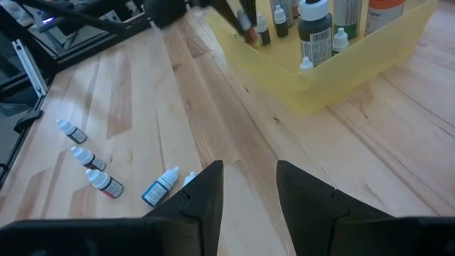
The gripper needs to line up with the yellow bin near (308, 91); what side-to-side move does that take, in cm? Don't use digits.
Seven centimetres right.
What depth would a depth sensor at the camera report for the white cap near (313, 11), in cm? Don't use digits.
Twenty-four centimetres.
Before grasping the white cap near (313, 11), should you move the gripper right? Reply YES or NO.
YES.
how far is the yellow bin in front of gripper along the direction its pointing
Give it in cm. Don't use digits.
Fourteen centimetres.
